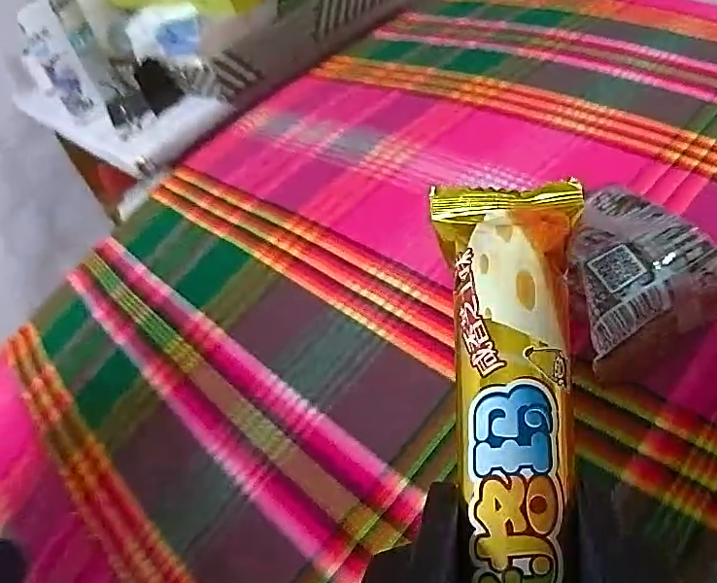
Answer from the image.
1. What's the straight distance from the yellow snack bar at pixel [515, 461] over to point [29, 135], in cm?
114.3 centimetres or so.
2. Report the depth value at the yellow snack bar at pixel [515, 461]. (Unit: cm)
It's 10.0 centimetres away.
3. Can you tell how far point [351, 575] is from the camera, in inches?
About 6.5 inches.
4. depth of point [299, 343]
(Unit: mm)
The depth is 238 millimetres.
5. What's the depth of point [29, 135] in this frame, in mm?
Somewhere near 975 millimetres.
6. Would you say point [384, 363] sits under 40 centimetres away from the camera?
yes
